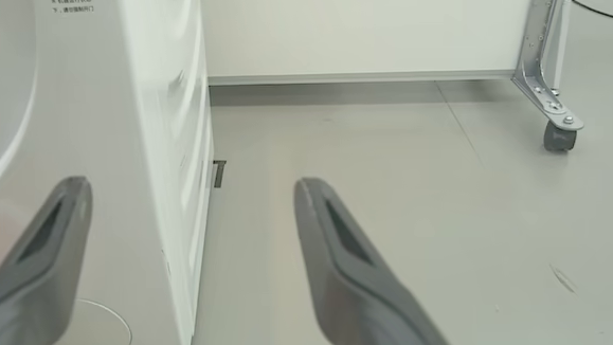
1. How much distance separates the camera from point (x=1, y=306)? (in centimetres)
6.8 cm
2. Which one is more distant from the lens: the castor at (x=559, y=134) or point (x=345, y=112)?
point (x=345, y=112)
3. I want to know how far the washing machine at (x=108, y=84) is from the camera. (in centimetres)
34.1 cm
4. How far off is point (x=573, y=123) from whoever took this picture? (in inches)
35.9 in
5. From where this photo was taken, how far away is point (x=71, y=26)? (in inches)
12.4 in
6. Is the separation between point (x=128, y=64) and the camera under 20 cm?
no
